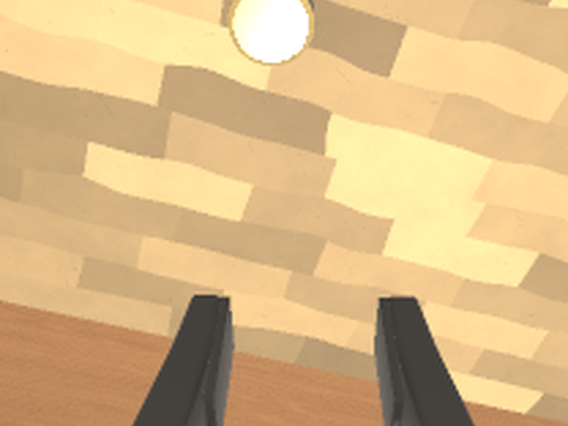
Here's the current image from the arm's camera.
Operator: Depth estimate for the can at (274, 9), please. Report lengths in centimetres. Tell me briefly.
Robot: Depth: 33.4 centimeters.
Operator: Is the point at (520, 88) at less than 70 centimeters from the camera? (Y/N)
Robot: Y
Operator: If I drew a straight line from the can at (274, 9) to the point at (492, 113), how long would it be? Report lengths in centimetres. Tell me briefly.
Robot: Estimated: 26.4 centimeters.
Operator: camera to the point at (520, 367) distance pls
Report lengths in centimetres. Tell me briefly.
Robot: Roughly 68.7 centimeters.
Operator: The point at (66, 50) — depth? Report lengths in centimetres. Tell me briefly.
Robot: Maybe 48.8 centimeters.
Operator: What's the camera depth reading for the point at (53, 64)? Report lengths in centimetres. Answer in a sentence.
Robot: Its depth is about 49.5 centimeters.
Operator: Give the depth of the point at (492, 113) relative to the camera. Report lengths in centimetres. Tell me briefly.
Robot: Somewhere near 50.8 centimeters.
